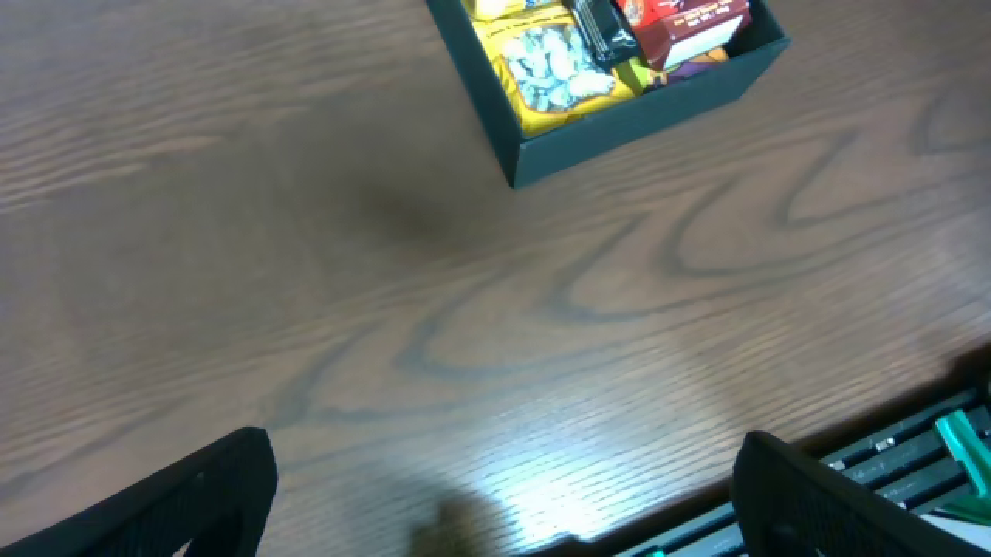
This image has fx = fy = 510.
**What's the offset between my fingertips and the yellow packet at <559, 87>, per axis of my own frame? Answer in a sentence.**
In gripper coordinates, the offset from the fingertips to the yellow packet at <559, 87> is 4.4 centimetres right, 3.7 centimetres up and 32.0 centimetres forward.

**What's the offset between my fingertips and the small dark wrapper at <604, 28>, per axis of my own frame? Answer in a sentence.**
In gripper coordinates, the offset from the fingertips to the small dark wrapper at <604, 28> is 7.5 centimetres right, 7.6 centimetres up and 33.2 centimetres forward.

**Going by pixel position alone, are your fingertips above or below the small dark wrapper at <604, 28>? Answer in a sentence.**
In the picture, the fingertips are below the small dark wrapper at <604, 28>.

